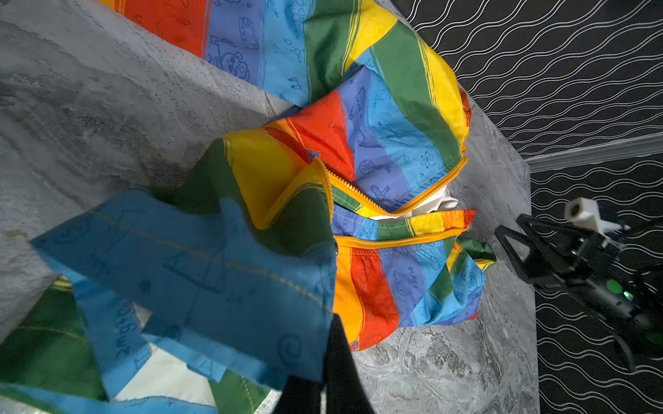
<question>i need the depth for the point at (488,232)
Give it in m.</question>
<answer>It's 0.505 m away.</answer>
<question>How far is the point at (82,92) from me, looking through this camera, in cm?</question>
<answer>I'd estimate 16.0 cm.</answer>
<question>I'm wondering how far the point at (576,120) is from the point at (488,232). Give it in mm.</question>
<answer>Roughly 389 mm.</answer>
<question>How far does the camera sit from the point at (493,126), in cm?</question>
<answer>Estimated at 59.2 cm.</answer>
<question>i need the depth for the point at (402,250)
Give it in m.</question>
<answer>Maybe 0.282 m.</answer>
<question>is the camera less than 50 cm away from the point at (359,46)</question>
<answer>Yes.</answer>
